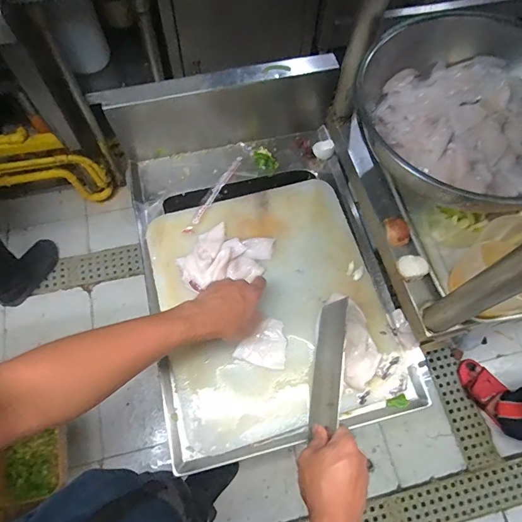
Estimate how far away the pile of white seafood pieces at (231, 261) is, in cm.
63.8
